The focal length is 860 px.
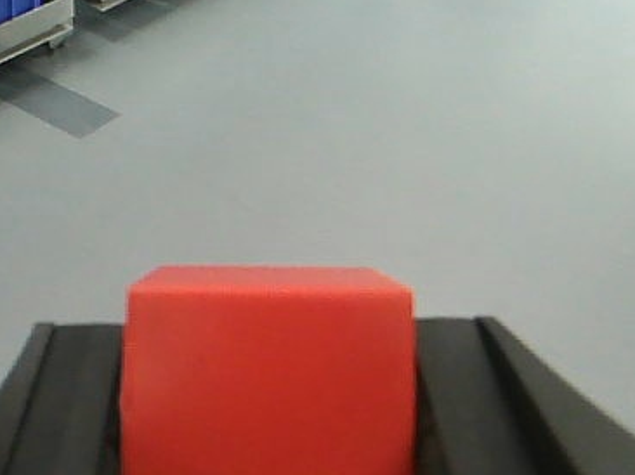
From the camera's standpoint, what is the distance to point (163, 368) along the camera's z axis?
98 mm

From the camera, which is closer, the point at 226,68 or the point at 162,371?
the point at 162,371

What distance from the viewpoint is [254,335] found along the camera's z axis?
98 millimetres

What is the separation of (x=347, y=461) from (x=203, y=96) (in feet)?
6.085

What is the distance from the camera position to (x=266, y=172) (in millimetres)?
1878

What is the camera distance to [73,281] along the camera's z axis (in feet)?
5.046

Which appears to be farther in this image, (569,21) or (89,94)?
(569,21)

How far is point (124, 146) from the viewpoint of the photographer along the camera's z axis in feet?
5.892

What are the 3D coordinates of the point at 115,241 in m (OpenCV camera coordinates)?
(-0.387, 0.009, 1.635)

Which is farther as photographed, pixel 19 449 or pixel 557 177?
pixel 557 177

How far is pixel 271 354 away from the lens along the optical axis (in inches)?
3.86

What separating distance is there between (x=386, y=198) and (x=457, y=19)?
65.8 centimetres

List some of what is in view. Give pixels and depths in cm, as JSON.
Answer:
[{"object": "red cube", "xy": [266, 423], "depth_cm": 9.9}]

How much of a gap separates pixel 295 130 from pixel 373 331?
6.202ft

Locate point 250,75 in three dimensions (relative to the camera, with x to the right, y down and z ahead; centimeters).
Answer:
(-15.9, -38.8, 202.3)

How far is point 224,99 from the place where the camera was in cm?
192.5

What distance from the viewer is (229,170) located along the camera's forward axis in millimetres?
1854

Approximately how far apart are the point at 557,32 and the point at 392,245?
96.9 centimetres
